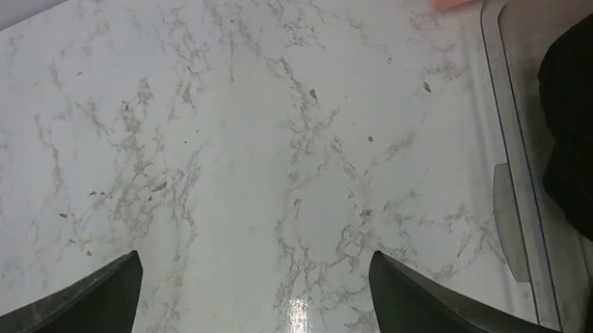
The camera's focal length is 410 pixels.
Question: Determine if the end effector, advanced 10 centimetres along its pointing direction, would still be short of the black t-shirt at (571,123).
Answer: yes

Question: Can you confirm the black t-shirt at (571,123) lies to the right of the end effector?
Answer: yes

